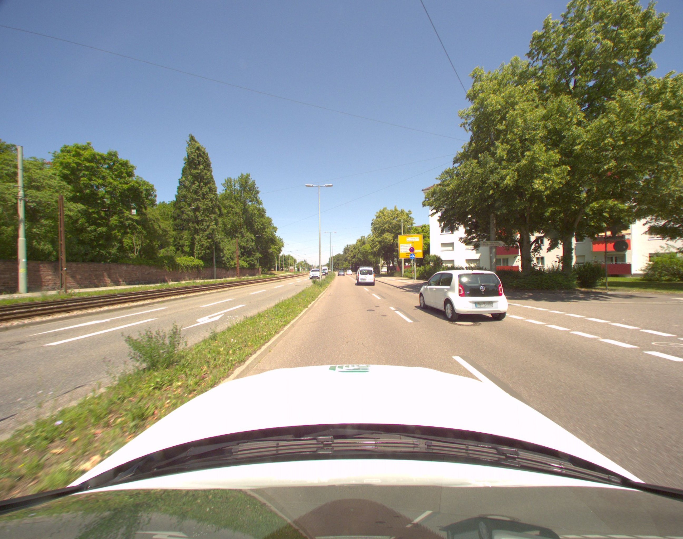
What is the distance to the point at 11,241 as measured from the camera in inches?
710

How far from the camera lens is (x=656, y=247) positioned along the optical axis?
91.8 ft

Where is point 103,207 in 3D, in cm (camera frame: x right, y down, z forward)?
(-2371, -588, 2501)

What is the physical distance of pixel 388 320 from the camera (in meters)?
7.35

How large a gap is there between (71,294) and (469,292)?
23.4 metres

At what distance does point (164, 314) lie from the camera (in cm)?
932

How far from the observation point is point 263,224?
67.4 m

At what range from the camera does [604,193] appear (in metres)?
11.4

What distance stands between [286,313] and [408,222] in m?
47.6

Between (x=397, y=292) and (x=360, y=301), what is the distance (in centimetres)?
613

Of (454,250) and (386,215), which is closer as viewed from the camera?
(454,250)

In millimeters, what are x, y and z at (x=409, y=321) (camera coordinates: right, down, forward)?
(1771, 1481, 7112)

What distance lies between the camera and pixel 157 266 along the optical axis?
31635 millimetres

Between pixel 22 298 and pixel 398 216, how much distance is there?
44.1m

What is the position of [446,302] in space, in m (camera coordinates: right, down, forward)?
(3.01, 1.00, 7.67)

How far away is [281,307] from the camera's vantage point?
366 inches

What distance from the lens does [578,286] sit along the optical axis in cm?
1441

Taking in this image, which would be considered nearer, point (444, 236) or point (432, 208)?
point (432, 208)

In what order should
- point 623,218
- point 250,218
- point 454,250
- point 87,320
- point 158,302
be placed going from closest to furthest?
point 87,320, point 158,302, point 623,218, point 454,250, point 250,218

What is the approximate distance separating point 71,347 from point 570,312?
13308 mm

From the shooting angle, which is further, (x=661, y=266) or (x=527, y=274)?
(x=661, y=266)

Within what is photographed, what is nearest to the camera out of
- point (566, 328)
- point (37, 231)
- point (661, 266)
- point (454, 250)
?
point (566, 328)

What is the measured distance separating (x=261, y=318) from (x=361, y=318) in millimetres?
2895
